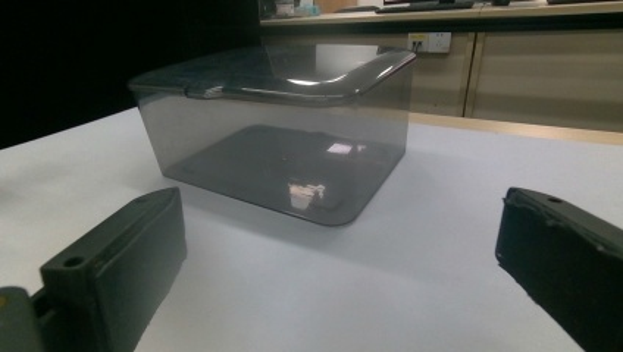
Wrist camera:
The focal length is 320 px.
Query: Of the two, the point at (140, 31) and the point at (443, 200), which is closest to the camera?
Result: The point at (443, 200)
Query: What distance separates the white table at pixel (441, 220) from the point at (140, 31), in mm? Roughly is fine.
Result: About 1342 millimetres
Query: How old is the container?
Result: I can't tell its age from the photo.
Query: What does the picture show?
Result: A see-through grey plastic box with a lid sits on a white table, with two dark gripper fingers in the foreground and wall sockets behind.
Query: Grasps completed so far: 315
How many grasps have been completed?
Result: So far, 315 grasps have been completed.
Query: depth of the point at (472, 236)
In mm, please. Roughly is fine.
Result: About 222 millimetres
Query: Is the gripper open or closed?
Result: The gripper is open.
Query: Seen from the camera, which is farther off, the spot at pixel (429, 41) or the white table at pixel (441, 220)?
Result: The spot at pixel (429, 41)
